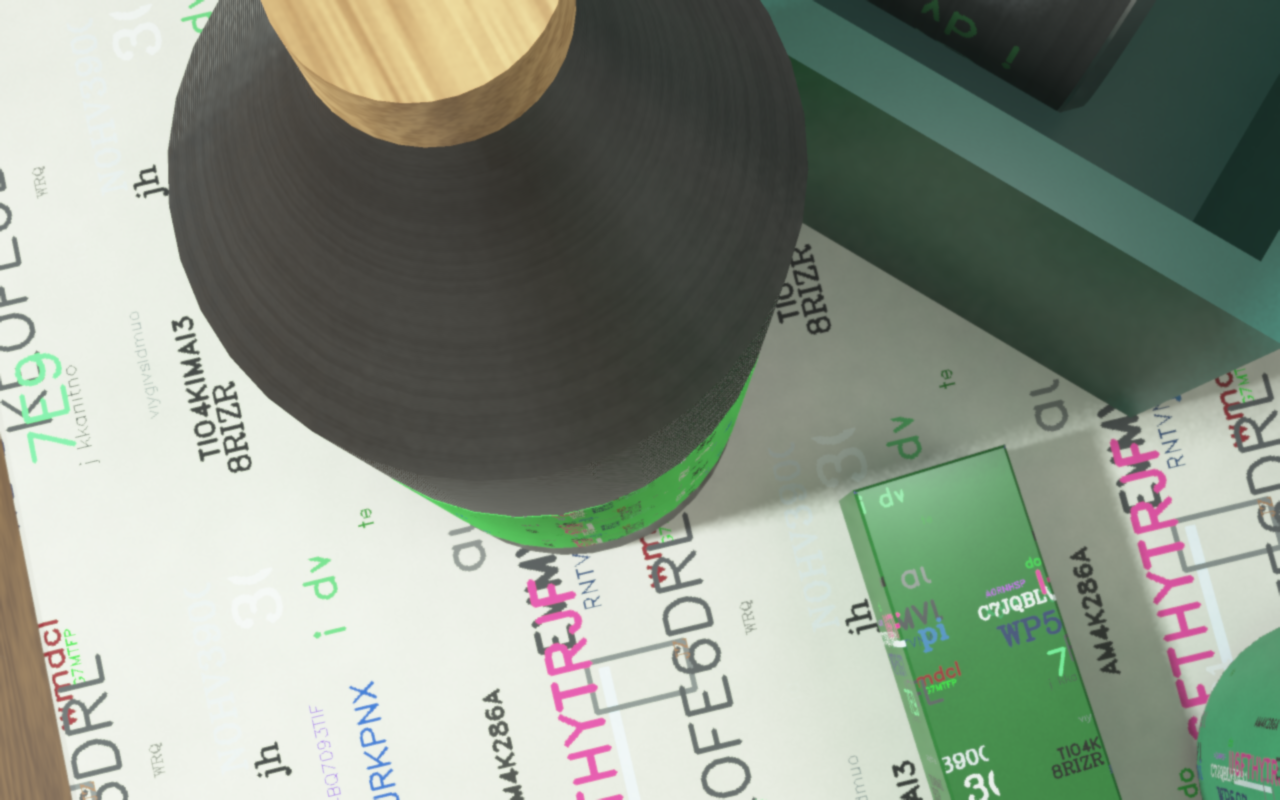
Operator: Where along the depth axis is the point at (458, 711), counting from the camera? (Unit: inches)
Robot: Roughly 18.7 inches.
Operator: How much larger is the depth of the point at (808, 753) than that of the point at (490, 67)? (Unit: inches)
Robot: 11.7 inches.
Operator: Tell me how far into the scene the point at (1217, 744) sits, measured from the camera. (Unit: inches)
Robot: It's roughly 17.7 inches from the lens.
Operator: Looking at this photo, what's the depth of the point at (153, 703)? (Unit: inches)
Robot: 18.7 inches from the camera.
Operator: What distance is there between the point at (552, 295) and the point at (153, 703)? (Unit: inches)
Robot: Approximately 11.6 inches.
